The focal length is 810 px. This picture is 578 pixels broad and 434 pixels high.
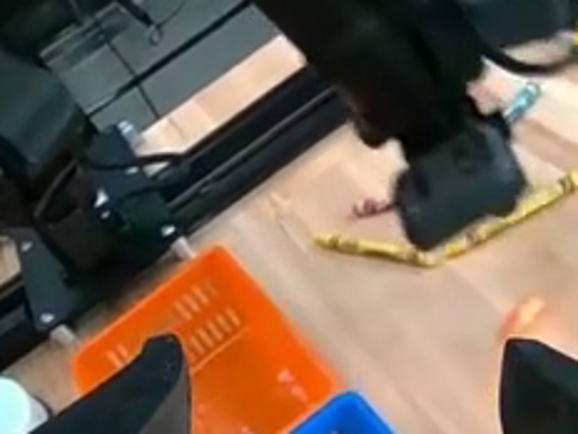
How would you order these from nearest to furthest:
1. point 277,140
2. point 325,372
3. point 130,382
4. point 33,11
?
point 130,382
point 325,372
point 277,140
point 33,11

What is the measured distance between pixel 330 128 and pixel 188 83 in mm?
2136

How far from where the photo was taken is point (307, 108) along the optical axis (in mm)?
635

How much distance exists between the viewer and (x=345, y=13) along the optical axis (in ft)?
1.115

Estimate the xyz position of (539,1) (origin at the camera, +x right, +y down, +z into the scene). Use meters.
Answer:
(0.110, -0.095, 0.358)

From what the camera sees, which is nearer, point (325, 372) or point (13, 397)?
point (325, 372)

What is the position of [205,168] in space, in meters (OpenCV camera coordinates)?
(-0.065, -0.038, 0.637)

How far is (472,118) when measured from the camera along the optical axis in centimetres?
36.0

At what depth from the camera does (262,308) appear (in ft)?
1.472

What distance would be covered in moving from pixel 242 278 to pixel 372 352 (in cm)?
8.4

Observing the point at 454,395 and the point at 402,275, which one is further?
the point at 402,275

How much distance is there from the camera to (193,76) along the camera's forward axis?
8.916ft

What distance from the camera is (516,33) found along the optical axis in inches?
14.49

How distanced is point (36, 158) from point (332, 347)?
0.220m

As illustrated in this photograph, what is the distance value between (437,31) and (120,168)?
355 mm

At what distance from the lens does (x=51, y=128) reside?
20.41 inches

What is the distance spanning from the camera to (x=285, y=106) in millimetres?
647

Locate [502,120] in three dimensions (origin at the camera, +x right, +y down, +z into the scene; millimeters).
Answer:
(95, -43, 362)

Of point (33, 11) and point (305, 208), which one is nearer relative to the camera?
point (305, 208)

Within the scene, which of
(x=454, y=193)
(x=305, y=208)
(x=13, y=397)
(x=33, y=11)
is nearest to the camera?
(x=454, y=193)

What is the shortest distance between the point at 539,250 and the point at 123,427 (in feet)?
1.317

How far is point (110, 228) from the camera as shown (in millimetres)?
586

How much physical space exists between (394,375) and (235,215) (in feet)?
0.693
